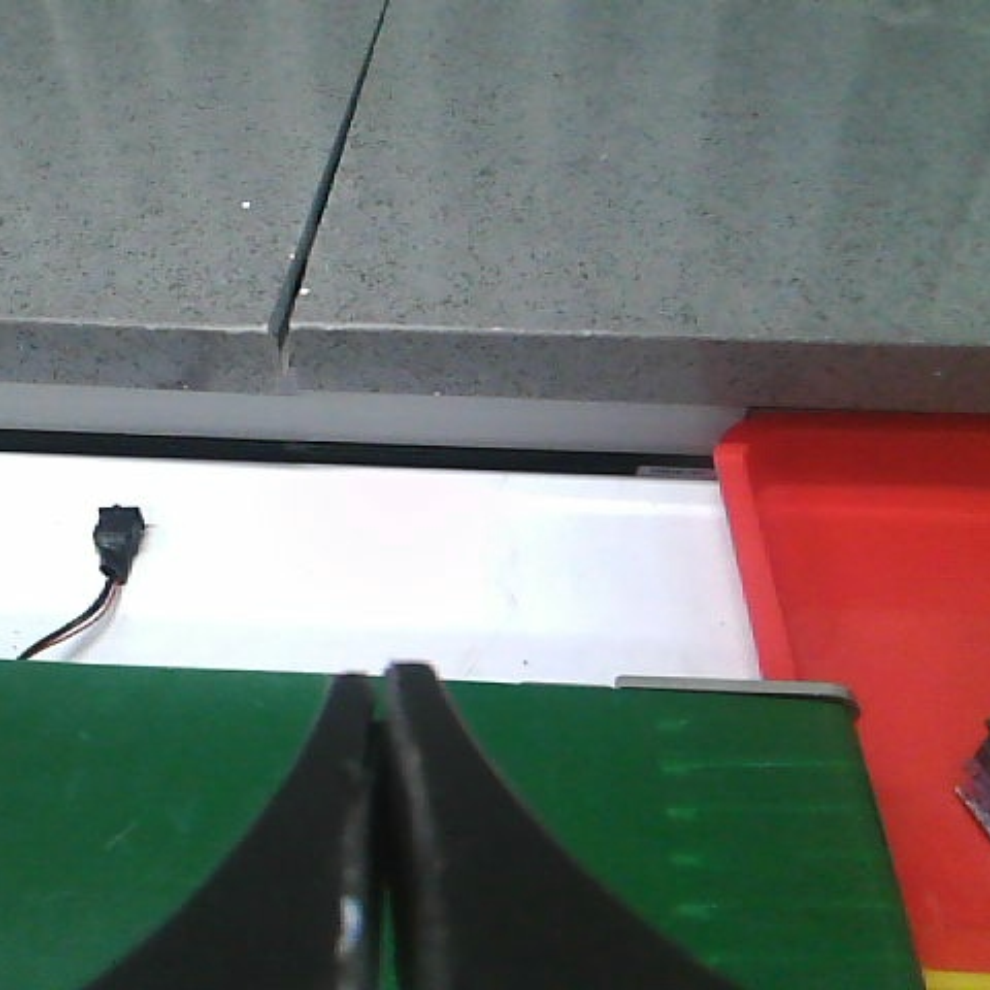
Compute the lateral displacement of the red tray seen at (x=885, y=531) from the center of the fingertips. Use inches. Tell me briefly. Answer: Maybe 9.3 inches to the right.
Tell me the distance from the viewpoint to the red tray seen at (x=885, y=531). Use inches. Tell me briefly. Answer: 19.0 inches or so.
